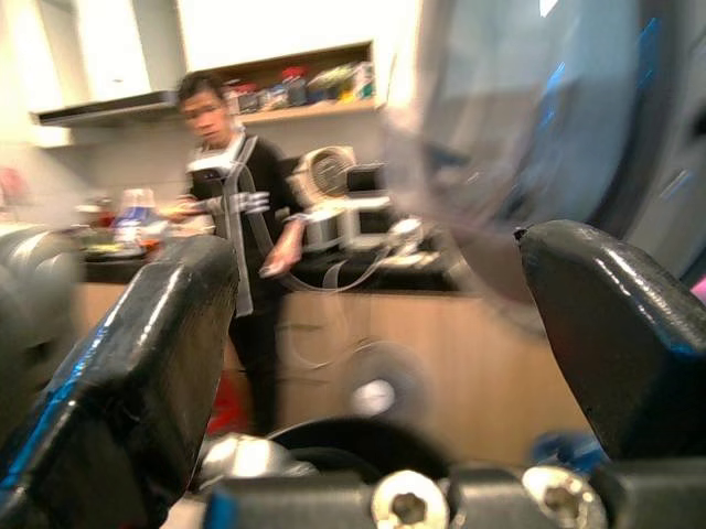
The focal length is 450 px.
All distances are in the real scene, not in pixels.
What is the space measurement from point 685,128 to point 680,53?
1.58 inches

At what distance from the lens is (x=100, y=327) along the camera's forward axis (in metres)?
0.063

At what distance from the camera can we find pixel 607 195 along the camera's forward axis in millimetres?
285

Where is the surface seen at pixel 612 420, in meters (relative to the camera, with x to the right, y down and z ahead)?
(0.043, 0.027, 0.074)

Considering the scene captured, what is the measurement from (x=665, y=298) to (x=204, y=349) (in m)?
0.073

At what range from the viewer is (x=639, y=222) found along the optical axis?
27.1 centimetres

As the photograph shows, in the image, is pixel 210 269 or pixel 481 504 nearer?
pixel 481 504

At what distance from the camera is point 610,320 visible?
0.237 ft

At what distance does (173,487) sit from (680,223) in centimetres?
28.4

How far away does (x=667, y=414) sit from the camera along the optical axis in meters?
0.063

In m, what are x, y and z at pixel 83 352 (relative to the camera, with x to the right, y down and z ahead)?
(-0.037, 0.013, 0.061)

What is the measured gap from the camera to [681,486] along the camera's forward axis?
2.11 inches

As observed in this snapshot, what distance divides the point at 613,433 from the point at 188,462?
0.070 metres

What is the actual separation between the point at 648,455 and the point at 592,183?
26.2 centimetres

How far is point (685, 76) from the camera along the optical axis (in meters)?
0.240

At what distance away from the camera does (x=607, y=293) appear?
0.236 feet

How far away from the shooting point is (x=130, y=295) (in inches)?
2.72

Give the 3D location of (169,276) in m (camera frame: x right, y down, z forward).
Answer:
(-0.030, 0.003, 0.072)
